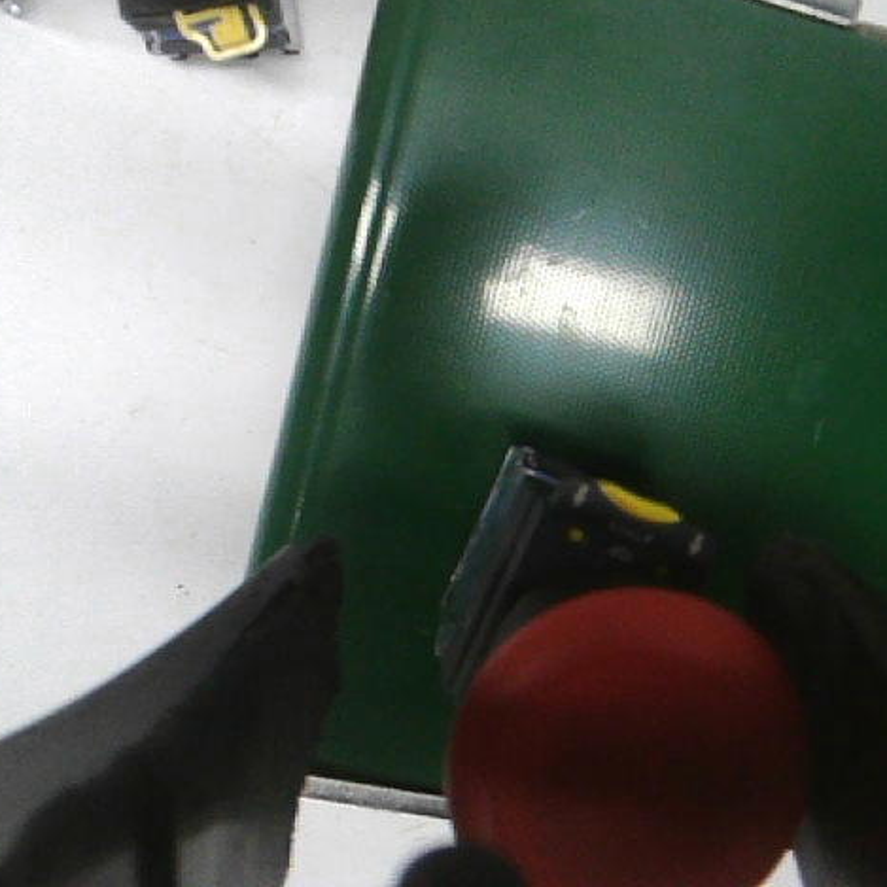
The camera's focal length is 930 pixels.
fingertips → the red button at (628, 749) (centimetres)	2.2
